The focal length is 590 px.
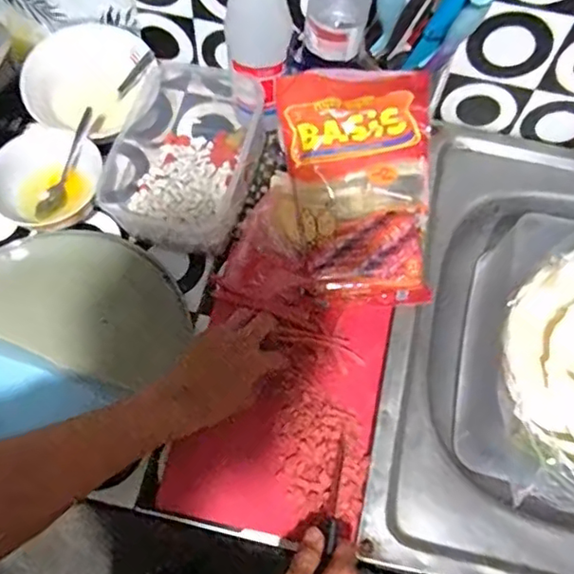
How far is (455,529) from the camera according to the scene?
1.800 ft

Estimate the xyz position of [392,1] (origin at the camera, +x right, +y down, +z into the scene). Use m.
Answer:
(0.090, -0.243, 0.492)

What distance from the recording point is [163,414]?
44.4cm

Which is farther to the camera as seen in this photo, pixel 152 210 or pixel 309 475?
pixel 152 210

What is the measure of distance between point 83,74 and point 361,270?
409 mm

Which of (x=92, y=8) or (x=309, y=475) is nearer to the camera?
(x=309, y=475)

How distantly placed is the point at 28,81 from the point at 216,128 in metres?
0.217

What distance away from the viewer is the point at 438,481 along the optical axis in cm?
56.6

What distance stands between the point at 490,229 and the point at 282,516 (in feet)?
1.429

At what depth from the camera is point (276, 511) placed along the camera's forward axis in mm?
554

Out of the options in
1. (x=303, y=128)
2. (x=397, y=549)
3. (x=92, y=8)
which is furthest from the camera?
(x=92, y=8)

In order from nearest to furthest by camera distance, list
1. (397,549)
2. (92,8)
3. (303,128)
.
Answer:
1. (397,549)
2. (303,128)
3. (92,8)

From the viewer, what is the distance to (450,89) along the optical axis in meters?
0.673

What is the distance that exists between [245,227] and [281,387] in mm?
172

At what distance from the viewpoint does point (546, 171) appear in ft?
2.290

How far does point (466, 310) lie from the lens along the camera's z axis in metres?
0.728

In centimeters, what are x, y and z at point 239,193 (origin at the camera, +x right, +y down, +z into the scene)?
(-5.2, -10.4, 65.0)

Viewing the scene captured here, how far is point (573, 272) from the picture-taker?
577 millimetres

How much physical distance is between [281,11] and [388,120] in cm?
15.6

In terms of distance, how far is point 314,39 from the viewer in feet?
1.920

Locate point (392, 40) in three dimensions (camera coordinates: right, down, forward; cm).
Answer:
(9.8, -22.9, 53.9)

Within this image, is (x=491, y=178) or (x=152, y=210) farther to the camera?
(x=491, y=178)

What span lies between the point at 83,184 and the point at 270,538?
0.417 m
